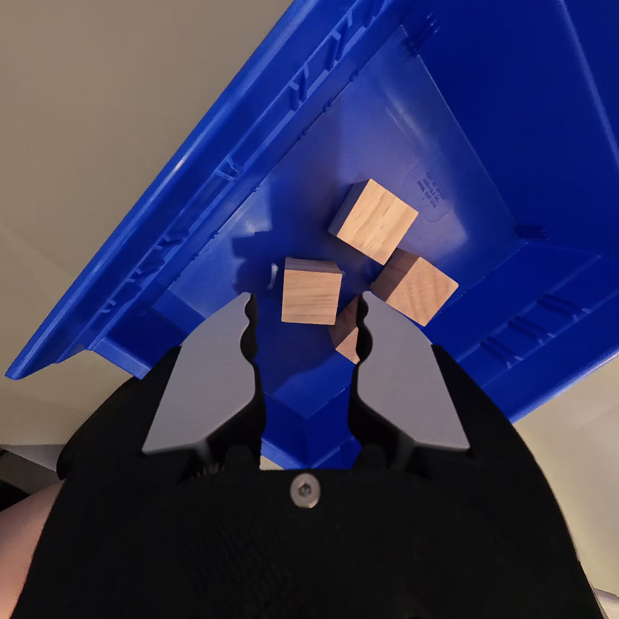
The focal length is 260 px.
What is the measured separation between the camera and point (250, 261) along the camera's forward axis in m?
0.206

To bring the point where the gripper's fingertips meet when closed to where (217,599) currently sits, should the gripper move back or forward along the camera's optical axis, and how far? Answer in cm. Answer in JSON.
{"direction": "back", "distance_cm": 10.7}

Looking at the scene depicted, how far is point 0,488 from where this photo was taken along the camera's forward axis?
1.388 feet

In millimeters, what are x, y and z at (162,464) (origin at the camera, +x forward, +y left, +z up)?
(58, 33, -35)

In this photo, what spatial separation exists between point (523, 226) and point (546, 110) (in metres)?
0.094

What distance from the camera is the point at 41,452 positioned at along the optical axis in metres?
0.264

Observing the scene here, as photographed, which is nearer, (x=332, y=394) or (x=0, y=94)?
(x=0, y=94)

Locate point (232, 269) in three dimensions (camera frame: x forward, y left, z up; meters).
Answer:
(0.207, 0.061, 0.032)

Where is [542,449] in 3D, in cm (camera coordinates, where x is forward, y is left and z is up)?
(32.6, -29.3, -17.6)

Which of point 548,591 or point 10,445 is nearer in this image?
point 548,591

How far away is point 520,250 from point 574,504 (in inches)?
19.71

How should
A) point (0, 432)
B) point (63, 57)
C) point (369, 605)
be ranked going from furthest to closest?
point (0, 432)
point (63, 57)
point (369, 605)

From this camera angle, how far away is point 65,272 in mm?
200

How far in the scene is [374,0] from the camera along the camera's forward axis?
106 millimetres

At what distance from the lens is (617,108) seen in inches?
4.45

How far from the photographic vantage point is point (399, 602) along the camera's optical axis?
0.038 meters

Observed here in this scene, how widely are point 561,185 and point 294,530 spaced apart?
22.4 cm

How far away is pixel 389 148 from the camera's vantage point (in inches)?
7.22

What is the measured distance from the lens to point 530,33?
11.5cm

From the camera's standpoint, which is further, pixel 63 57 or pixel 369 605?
pixel 63 57

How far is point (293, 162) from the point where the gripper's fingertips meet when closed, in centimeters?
10.3

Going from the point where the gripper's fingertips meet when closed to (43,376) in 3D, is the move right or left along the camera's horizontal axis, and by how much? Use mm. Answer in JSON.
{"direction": "left", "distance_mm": 237}

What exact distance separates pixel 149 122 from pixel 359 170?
0.143 meters

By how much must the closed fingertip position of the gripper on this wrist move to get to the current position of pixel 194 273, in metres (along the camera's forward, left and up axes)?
(0.060, 0.089, 0.023)

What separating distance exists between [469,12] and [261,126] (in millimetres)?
118

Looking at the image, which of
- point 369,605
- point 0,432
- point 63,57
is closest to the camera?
point 369,605

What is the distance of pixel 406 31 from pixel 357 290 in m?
0.167
